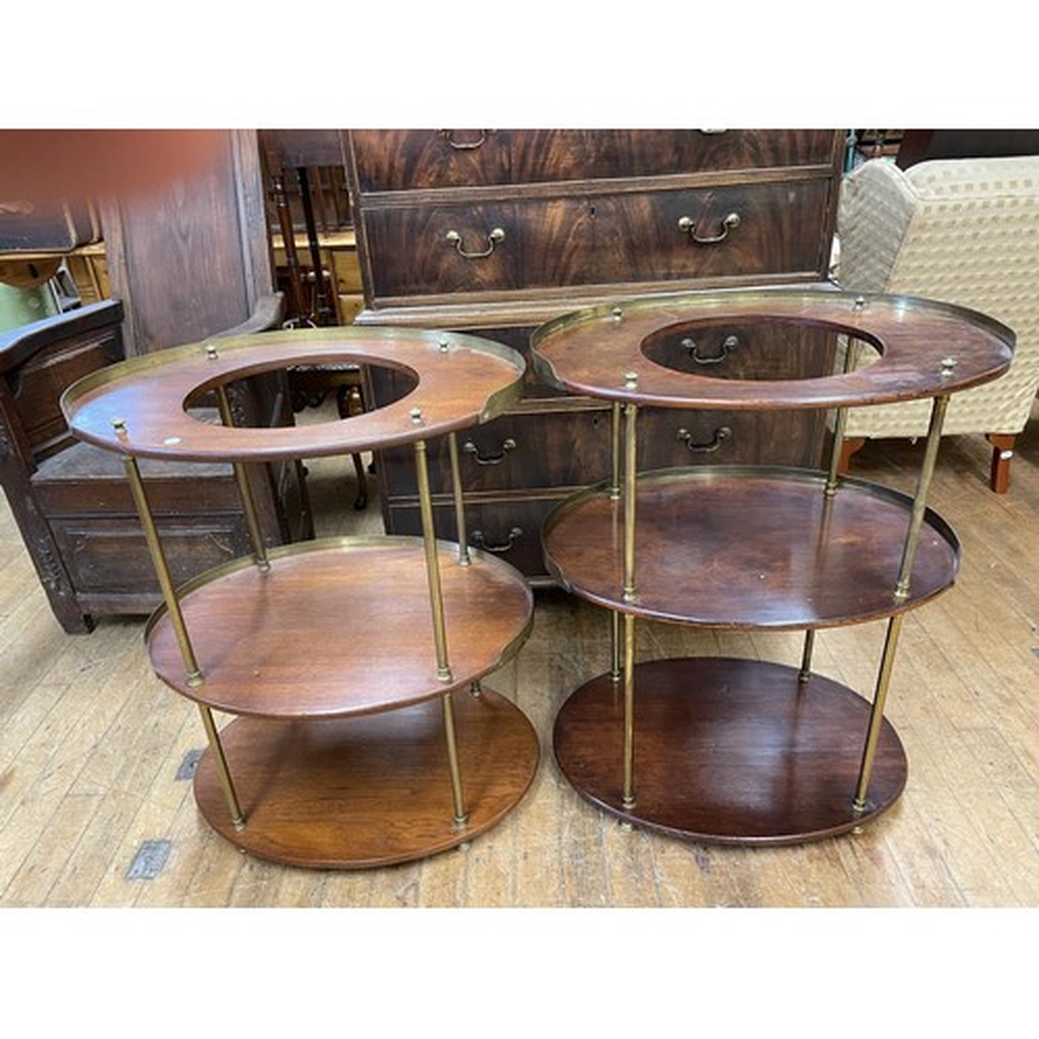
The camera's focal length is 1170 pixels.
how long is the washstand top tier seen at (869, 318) That's around 2.3 feet.
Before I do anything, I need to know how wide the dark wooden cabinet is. Maybe 2.8 feet.
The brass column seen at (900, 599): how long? 1.9 feet or so.
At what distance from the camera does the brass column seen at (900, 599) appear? The brass column seen at (900, 599) sits about 5.7 feet away.
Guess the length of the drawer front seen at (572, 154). Roughly 2.7 feet.
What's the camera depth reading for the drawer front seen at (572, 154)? 6.6 feet or so.
